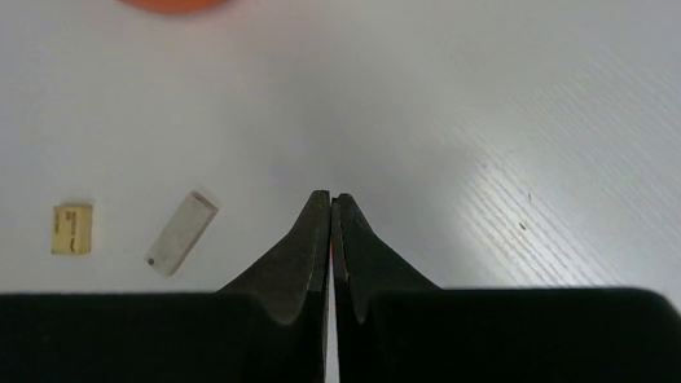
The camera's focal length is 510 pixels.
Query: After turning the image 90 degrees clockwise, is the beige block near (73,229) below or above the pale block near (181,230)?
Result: above
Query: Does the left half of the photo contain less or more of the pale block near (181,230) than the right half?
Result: more
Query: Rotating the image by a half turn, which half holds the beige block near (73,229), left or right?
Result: right
